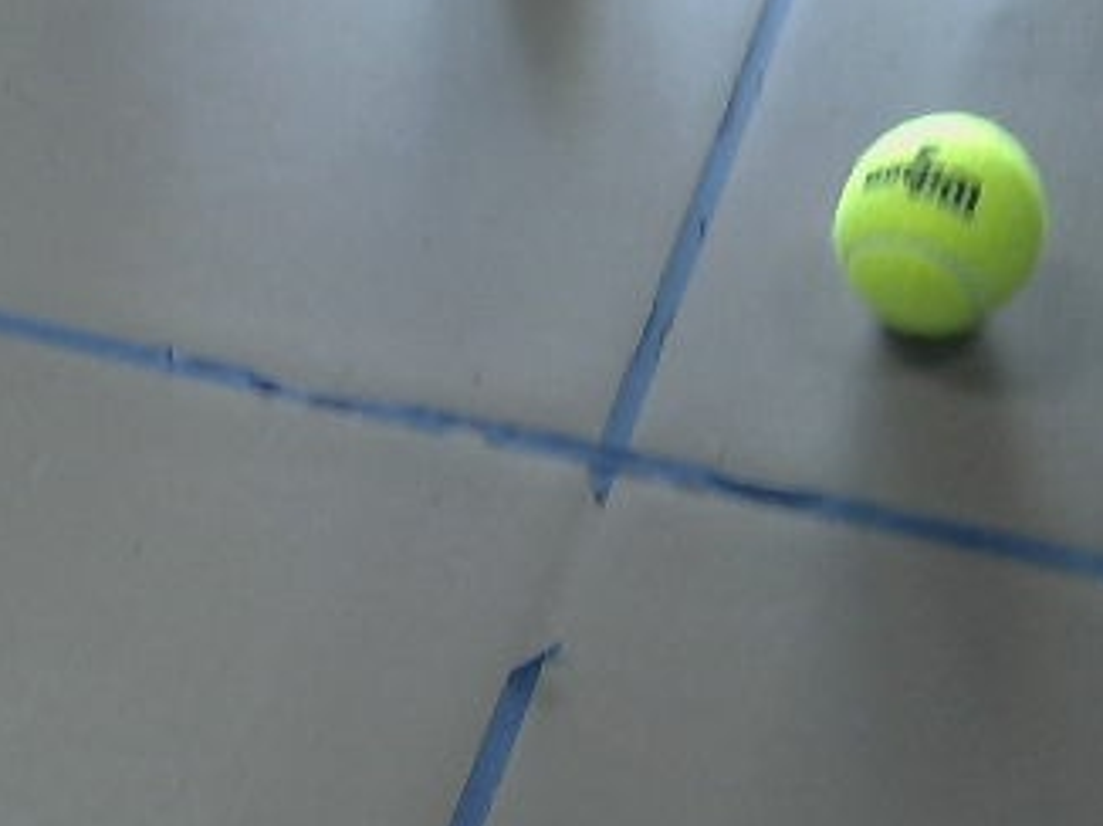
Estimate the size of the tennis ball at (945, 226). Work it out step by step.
Actual size ≈ 6.8 cm
Endpoints: (868, 149), (1012, 293)
Size in the image = √((1012 - 868)² + (293 - 149)²) = 204 px
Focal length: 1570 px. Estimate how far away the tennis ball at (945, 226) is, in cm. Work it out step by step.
Depth = focal length · actual size / size in the image = 1570 · 6.8 / 204 = 52.3 cm
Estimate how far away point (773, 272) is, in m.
0.586
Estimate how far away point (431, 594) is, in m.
0.535
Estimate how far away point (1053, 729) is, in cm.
47.5
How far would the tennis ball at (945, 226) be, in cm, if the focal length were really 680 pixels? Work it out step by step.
Depth = focal length · actual size / size in the image = 680 · 6.8 / 204 = 22.7 cm
